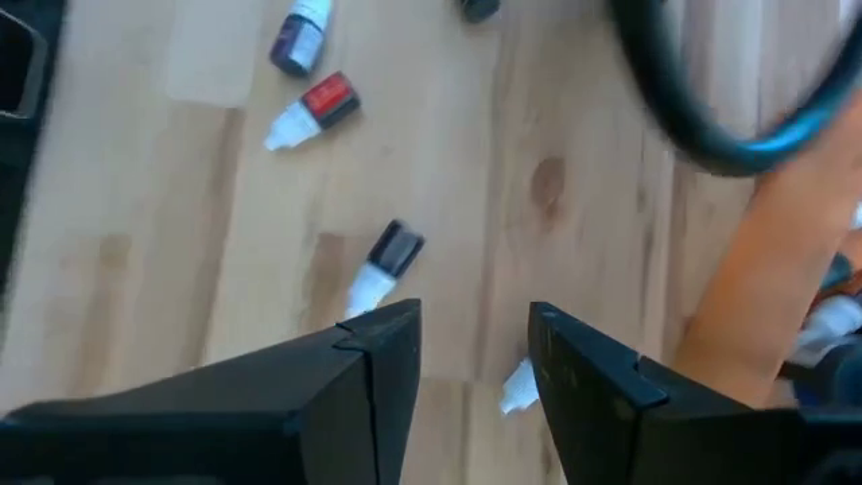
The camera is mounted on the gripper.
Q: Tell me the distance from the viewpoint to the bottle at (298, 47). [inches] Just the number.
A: 7.9
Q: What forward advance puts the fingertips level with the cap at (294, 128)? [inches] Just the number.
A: 4.3
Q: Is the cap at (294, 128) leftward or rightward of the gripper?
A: left
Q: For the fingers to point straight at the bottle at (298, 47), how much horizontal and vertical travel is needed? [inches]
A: left 3.0 and up 2.8
